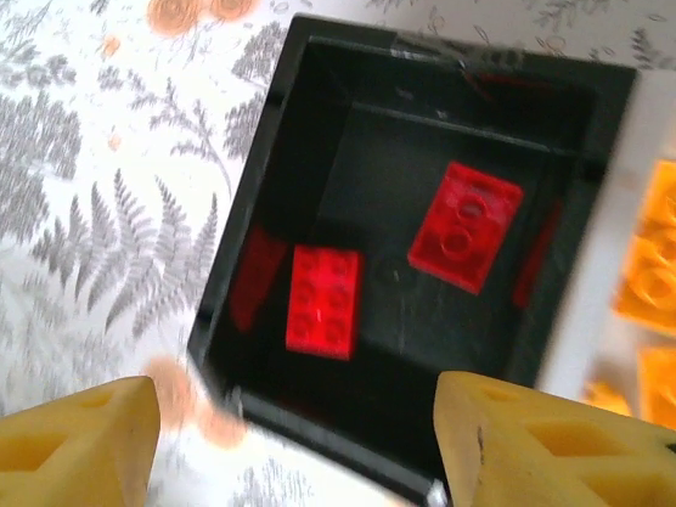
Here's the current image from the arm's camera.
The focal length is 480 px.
[request] How far ahead of the fingertips, along the approach axis, is the black bin seen at [264, 156]? No need to be exact.
[reply] 11 cm.
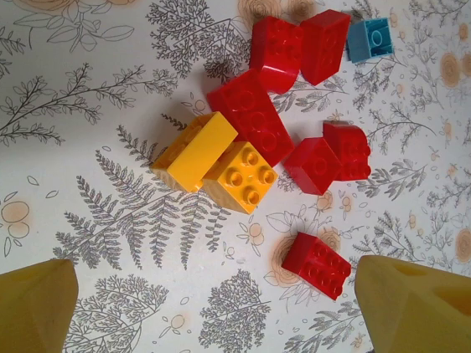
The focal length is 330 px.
[request] How far ahead of the fingertips, along the approach axis, is the lone red lego? No need to be exact.
[reply] 11 cm.
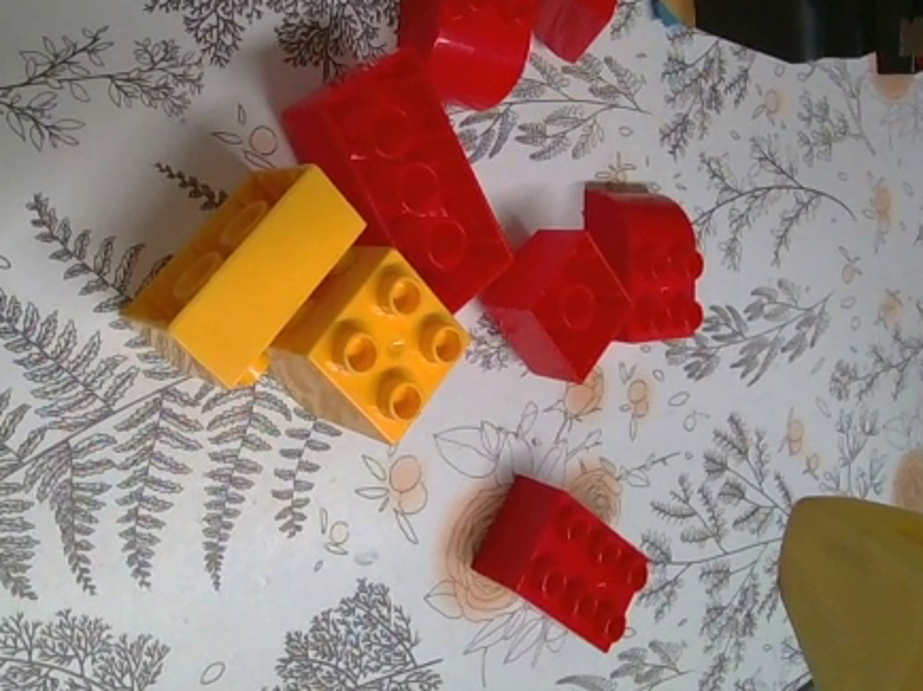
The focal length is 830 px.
[request] How far ahead of the fingertips, along the approach axis, is the single red brick? No need to be exact.
[reply] 10 cm.
